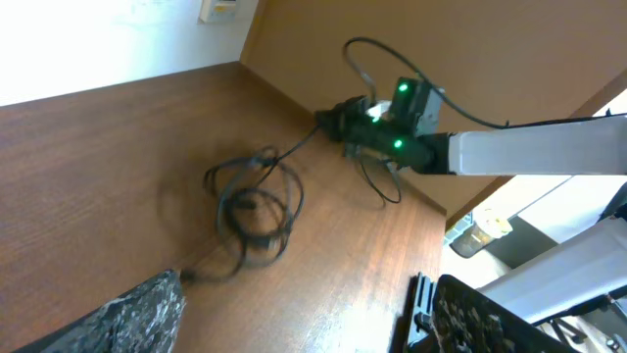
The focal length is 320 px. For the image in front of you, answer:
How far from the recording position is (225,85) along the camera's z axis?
890 millimetres

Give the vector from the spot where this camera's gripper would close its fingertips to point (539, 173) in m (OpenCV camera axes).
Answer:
(0.256, -0.039, 0.262)

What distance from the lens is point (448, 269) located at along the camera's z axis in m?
2.296

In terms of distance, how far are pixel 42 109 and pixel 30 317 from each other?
37.3 centimetres

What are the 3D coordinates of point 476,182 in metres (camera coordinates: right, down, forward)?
(0.457, 0.015, 0.891)

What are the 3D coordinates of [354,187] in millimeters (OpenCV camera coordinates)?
(102, 26, 815)

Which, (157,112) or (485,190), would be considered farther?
(485,190)

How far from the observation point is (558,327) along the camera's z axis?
225.4 cm

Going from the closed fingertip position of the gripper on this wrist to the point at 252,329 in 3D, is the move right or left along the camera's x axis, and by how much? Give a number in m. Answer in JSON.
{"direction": "left", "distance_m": 0.085}

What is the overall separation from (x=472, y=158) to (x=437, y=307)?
1.187 ft

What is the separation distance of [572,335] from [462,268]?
0.961 m

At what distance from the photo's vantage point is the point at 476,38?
2.452ft

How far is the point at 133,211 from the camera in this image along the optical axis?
48.4 cm

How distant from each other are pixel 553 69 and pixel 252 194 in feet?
2.360

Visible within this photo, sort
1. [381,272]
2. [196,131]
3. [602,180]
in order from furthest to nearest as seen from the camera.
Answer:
1. [602,180]
2. [196,131]
3. [381,272]

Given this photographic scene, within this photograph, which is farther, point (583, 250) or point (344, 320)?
point (344, 320)

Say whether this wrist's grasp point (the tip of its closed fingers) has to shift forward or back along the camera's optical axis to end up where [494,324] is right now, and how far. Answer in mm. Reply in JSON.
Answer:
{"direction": "back", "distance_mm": 27}

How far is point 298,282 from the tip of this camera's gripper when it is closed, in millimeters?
455

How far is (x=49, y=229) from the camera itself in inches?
16.08

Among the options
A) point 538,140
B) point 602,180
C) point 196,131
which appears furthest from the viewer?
point 602,180

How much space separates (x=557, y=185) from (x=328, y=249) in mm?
2391

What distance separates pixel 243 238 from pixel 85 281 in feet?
0.736

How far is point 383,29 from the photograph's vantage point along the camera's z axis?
32.69 inches

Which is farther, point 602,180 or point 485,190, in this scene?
point 602,180

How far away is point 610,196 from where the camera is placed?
214.7 cm

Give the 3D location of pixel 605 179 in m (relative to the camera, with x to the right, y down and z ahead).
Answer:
(1.966, 0.016, 2.121)

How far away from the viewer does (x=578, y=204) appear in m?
2.253
